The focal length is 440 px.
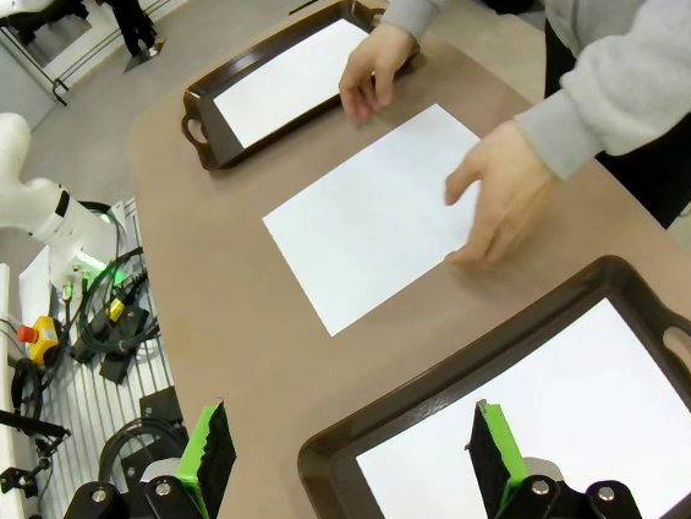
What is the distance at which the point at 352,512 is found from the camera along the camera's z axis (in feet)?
1.23

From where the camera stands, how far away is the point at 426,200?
525 millimetres

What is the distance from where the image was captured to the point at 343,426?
0.40m

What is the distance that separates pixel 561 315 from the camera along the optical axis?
0.40 metres

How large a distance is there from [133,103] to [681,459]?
330.4cm

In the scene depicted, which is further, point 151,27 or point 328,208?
point 151,27

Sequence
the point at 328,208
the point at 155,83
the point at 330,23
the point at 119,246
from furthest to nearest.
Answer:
the point at 155,83 → the point at 119,246 → the point at 330,23 → the point at 328,208

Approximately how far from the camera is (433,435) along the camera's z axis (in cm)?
39.0

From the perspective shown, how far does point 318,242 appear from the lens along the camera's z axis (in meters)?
0.55

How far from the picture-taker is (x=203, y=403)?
0.49 m

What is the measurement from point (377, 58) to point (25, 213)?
660mm

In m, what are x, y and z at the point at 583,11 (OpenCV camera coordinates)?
(0.294, -0.313, 0.433)

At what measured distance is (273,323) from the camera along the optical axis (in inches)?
20.14

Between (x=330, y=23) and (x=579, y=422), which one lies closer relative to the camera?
(x=579, y=422)

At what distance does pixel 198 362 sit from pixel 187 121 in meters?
0.44

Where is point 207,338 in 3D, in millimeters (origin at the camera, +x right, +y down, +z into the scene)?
(-174, 98, 531)

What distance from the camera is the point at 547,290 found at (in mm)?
425

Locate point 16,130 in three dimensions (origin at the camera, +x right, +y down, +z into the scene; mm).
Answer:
(-602, -245, 626)

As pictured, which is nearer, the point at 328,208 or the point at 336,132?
the point at 328,208

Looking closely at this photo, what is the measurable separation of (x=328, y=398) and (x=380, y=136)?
1.172 ft

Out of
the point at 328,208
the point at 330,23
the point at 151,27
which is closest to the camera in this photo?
the point at 328,208

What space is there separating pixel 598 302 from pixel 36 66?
176.17 inches

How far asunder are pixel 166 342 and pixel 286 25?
689 mm
